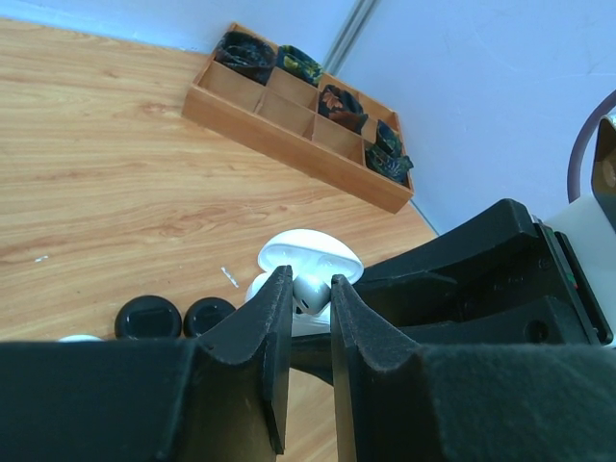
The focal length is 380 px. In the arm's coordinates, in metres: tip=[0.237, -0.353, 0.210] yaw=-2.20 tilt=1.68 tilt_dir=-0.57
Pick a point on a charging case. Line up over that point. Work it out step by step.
Charging case: at (313, 252)
Spot straight below the gripper: (312, 281)
Offset right in the image: about 0.000 m
Offset up in the image: about 0.015 m
Image right, in the arm's axes = (cos(yaw), sin(yaw)) = (cos(-2.20), sin(-2.20)) = (-0.589, -0.808)
Image up, in the arm's axes = (-sin(yaw), cos(yaw)) = (0.808, -0.589)
Move = offset right * image right + offset up * image up = 0.000 * (-0.589, -0.808) + 0.015 * (0.808, -0.589) = (0.012, -0.009) m
Goal = tip + move = (0.237, -0.353) + (0.012, -0.009) = (0.249, -0.362) m
Distance to move = sqrt(0.012^2 + (-0.009)^2) = 0.015 m
Lined up before the move (within 0.02 m)? 0.015 < 0.02, so yes
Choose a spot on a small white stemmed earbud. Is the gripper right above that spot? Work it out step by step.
Small white stemmed earbud: at (311, 291)
Spot straight below the gripper: (312, 281)
Offset right in the image: about -0.002 m
Offset up in the image: about -0.008 m
Image right, in the arm's axes = (cos(yaw), sin(yaw)) = (cos(-2.20), sin(-2.20)) = (-0.589, -0.808)
Image up, in the arm's axes = (-sin(yaw), cos(yaw)) = (0.808, -0.589)
Move = offset right * image right + offset up * image up = -0.002 * (-0.589, -0.808) + (-0.008) * (0.808, -0.589) = (-0.005, 0.006) m
Goal = tip + move = (0.237, -0.353) + (-0.005, 0.006) = (0.232, -0.347) m
Distance to move = sqrt((-0.005)^2 + 0.006^2) = 0.008 m
Lined up (within 0.02 m)? 0.008 < 0.02, so yes
